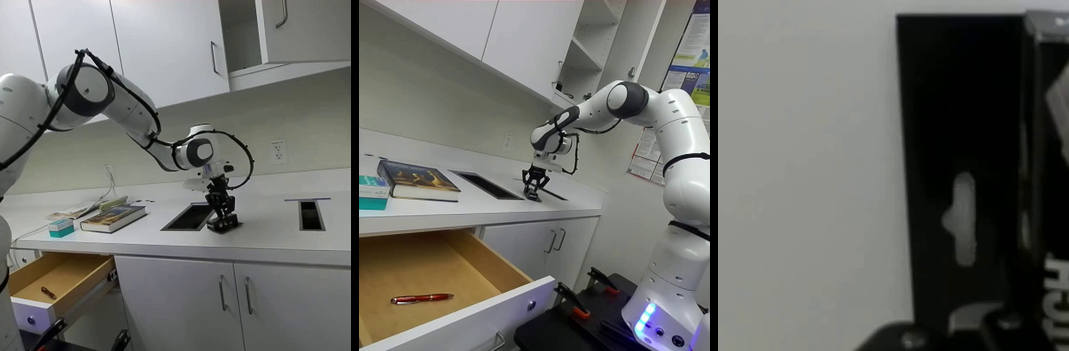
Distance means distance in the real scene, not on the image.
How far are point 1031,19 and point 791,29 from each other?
59 millimetres

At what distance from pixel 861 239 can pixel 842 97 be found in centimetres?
4.2

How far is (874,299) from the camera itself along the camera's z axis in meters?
0.193

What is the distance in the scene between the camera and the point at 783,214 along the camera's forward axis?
0.605 feet

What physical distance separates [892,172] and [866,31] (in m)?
0.037

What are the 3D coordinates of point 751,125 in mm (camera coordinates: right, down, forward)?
(-36, -13, 175)

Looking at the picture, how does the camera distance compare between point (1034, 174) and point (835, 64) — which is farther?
point (835, 64)

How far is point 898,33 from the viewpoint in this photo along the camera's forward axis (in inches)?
6.27

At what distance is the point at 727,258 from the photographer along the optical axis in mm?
193

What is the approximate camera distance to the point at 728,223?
18.8cm

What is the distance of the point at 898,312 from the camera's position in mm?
194

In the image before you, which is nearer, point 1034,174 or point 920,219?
point 1034,174

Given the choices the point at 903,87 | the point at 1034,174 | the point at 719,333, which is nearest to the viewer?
the point at 1034,174

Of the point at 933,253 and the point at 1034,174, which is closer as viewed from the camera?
the point at 1034,174

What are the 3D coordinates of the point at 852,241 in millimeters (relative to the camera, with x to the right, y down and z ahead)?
(-11, 19, 186)

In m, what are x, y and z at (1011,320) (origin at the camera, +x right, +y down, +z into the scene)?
(0.023, 0.028, 0.122)

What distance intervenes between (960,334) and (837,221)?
2.58 inches

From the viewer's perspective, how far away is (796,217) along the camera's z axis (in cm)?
18.4

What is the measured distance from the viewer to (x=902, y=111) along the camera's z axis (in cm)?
16.7

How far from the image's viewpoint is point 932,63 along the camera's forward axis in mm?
161

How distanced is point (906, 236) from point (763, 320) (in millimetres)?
54

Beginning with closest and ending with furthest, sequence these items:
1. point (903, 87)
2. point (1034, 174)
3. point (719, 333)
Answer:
point (1034, 174) → point (903, 87) → point (719, 333)

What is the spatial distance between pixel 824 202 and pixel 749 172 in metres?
0.021
